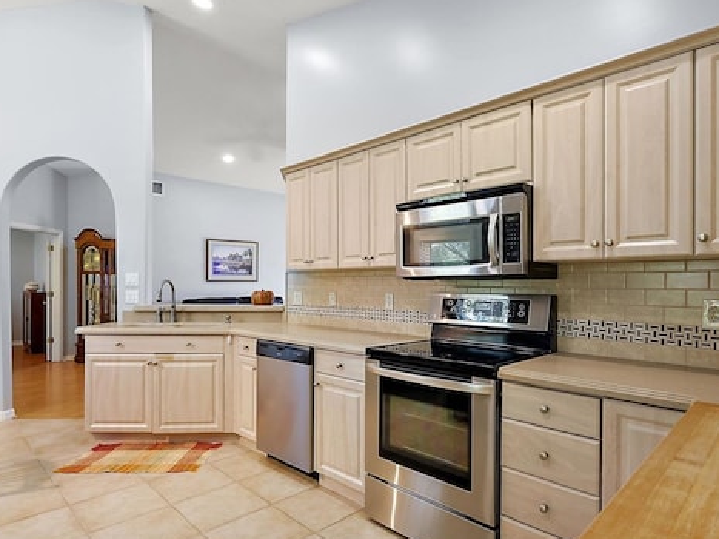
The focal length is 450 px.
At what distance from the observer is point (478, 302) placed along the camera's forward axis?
2.54 meters

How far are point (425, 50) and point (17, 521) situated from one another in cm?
363

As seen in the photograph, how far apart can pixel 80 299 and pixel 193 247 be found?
6.33 feet

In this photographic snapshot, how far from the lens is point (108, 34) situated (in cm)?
395

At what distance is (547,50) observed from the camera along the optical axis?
8.32ft

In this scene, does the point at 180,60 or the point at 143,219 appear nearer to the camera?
the point at 143,219

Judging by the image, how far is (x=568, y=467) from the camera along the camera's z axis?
1.66 metres

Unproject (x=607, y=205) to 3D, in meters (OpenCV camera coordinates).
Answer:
(1.07, -0.27, 1.92)

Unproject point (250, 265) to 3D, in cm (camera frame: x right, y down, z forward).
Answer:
(-213, -7, 892)

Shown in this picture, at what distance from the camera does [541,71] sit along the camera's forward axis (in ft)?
8.37

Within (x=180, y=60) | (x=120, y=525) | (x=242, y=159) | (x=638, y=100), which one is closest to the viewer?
(x=638, y=100)

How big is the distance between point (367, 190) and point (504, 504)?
6.34 ft

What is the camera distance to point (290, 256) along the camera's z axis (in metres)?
3.48

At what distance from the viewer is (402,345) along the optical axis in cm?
247

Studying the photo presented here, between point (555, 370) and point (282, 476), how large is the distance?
6.23 feet

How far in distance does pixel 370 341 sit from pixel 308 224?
1.08m

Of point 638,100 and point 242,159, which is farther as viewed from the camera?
point 242,159

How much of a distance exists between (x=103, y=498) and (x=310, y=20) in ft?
12.2

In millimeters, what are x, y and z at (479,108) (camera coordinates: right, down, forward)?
(629, -840, 2354)

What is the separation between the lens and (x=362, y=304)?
3332mm

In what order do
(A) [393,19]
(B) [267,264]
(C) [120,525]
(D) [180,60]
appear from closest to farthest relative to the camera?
(C) [120,525] < (A) [393,19] < (D) [180,60] < (B) [267,264]

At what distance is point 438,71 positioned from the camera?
3.01 meters

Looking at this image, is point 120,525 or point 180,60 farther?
point 180,60
